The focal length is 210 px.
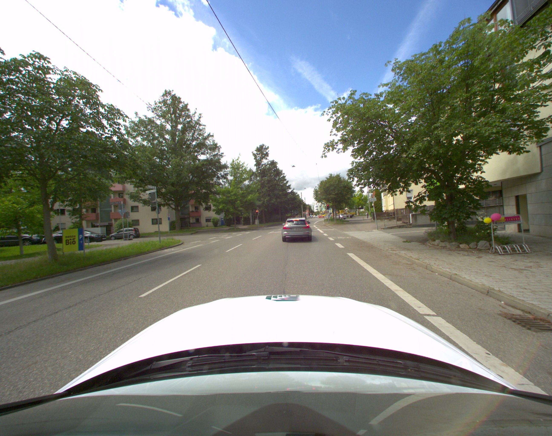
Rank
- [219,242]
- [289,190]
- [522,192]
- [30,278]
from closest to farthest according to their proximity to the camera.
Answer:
[30,278]
[522,192]
[219,242]
[289,190]

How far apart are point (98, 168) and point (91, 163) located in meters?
0.60

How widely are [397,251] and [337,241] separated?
4116 mm

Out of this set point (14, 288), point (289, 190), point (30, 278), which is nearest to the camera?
point (14, 288)

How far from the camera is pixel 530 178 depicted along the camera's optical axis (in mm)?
9930

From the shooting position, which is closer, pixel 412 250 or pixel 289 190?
pixel 412 250

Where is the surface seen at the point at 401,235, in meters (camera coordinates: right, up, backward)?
(8.14, -1.21, -13.83)

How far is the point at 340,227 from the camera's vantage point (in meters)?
25.0

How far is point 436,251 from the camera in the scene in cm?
809

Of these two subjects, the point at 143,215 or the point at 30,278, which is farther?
the point at 143,215

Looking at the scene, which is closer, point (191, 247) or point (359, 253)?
point (359, 253)

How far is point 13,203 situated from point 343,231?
70.5 feet

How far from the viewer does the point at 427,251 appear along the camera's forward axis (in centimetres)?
813

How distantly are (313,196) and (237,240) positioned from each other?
3581 cm

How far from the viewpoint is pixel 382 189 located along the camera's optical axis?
12.2m

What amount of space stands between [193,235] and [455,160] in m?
25.9

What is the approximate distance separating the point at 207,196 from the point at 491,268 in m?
35.6

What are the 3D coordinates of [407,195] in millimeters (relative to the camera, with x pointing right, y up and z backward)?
(17428, 2861, -28317)

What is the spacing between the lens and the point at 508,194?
12.2 metres

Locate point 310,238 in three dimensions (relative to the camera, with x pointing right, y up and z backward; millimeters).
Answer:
(1945, -1355, -12952)

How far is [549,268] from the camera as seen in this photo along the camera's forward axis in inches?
205

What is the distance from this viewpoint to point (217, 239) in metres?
19.1

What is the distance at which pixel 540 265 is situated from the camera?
5490 millimetres
